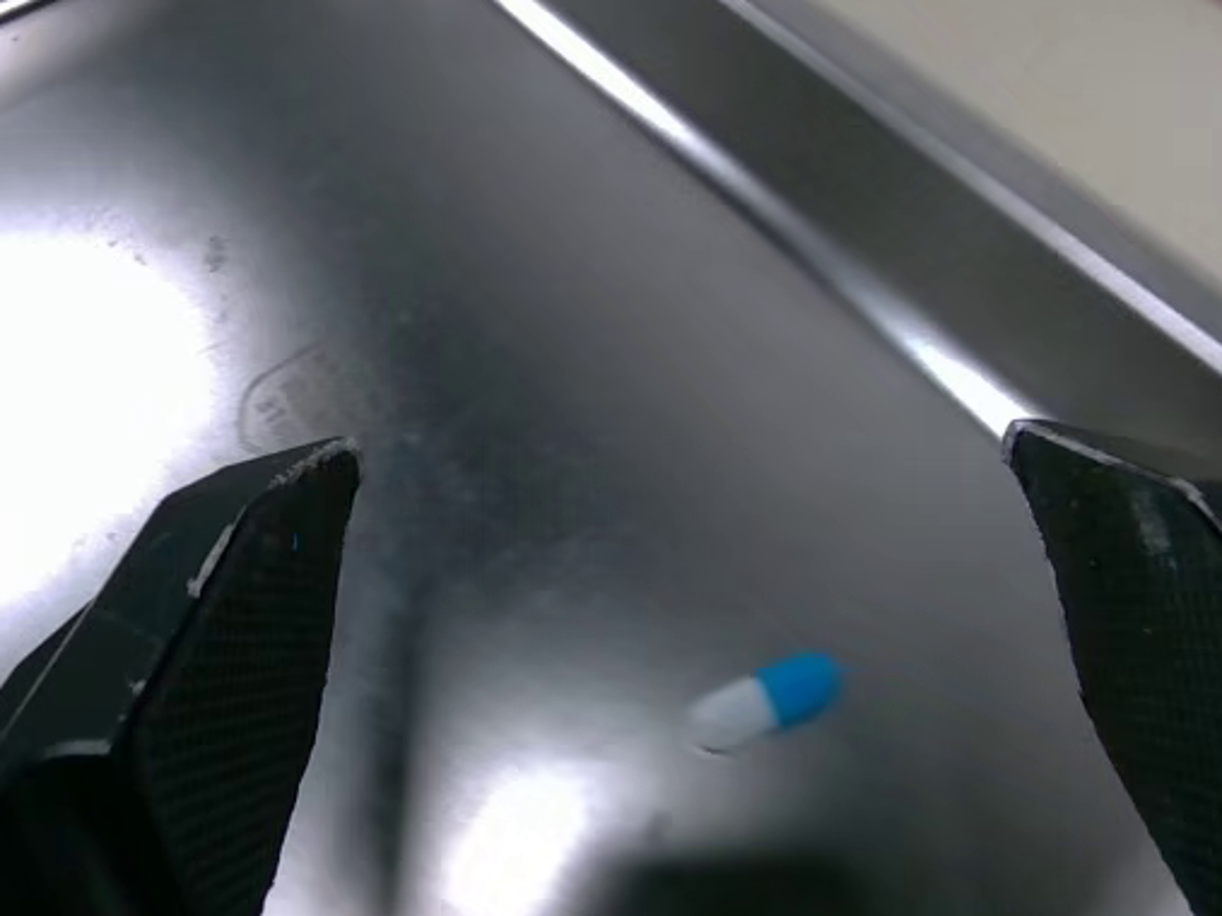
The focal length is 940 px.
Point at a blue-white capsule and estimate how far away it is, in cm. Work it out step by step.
Location: (796, 688)
Opposite edges: (691, 730), (840, 673)
Size in the image = sqrt((840 - 691)**2 + (730 - 673)**2) = 160 px
Real size ~ 2.1 cm
Depth = focal length * real size / size in the image = 940 * 2.1 / 160 = 12.3 cm
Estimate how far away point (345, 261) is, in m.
0.162
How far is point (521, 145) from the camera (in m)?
0.179
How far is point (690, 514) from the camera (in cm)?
13.6
